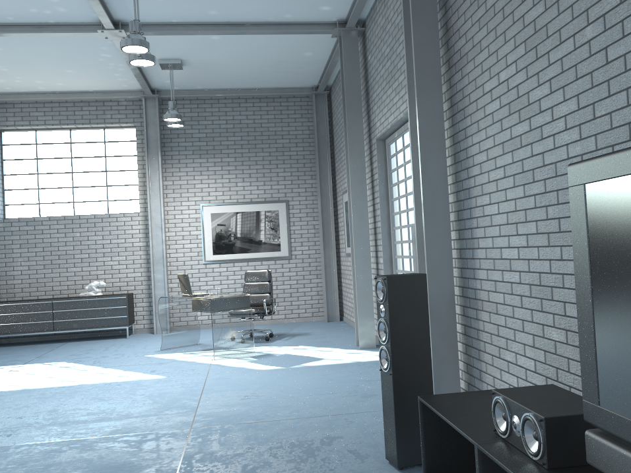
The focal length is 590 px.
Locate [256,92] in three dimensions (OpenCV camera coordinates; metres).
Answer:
(-1.00, -2.44, 9.88)

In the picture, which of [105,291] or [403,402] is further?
[105,291]

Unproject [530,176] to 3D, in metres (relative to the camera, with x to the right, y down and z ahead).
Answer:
(1.21, -0.34, 3.28)

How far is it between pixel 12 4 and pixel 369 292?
16.5ft

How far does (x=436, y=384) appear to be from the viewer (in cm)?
424

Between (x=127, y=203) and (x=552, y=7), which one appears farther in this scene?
(x=127, y=203)

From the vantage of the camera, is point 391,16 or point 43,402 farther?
point 391,16

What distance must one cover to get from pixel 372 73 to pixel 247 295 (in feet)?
10.0

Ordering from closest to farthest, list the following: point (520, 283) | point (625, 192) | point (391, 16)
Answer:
1. point (625, 192)
2. point (520, 283)
3. point (391, 16)

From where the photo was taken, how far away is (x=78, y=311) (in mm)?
9125

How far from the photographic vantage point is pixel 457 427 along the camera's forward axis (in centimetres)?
223

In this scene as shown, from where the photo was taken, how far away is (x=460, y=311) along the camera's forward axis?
447cm

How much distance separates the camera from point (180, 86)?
9.55 m

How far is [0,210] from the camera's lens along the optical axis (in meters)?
9.58

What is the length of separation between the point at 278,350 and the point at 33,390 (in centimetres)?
275

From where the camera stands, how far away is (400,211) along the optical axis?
21.2 feet

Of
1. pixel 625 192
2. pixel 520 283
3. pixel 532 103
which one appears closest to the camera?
pixel 625 192

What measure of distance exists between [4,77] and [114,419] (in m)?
6.34

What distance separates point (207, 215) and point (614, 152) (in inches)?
347

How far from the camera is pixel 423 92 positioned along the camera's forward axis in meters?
4.30

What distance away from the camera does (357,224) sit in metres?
7.05

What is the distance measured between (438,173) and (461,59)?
0.83 m

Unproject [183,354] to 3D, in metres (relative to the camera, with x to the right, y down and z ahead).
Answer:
(-1.65, 1.48, 7.35)
